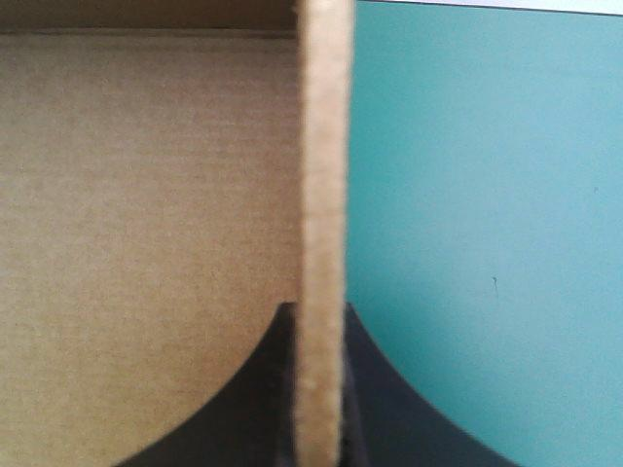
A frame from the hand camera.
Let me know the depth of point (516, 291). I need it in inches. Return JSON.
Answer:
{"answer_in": 12.0}
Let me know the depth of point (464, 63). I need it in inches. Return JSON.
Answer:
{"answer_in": 14.8}
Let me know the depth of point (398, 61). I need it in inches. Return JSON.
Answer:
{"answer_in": 15.6}
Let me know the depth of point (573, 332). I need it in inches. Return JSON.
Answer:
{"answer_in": 11.3}
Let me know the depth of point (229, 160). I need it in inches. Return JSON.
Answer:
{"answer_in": 6.2}
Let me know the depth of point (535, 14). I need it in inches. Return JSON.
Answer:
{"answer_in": 14.8}
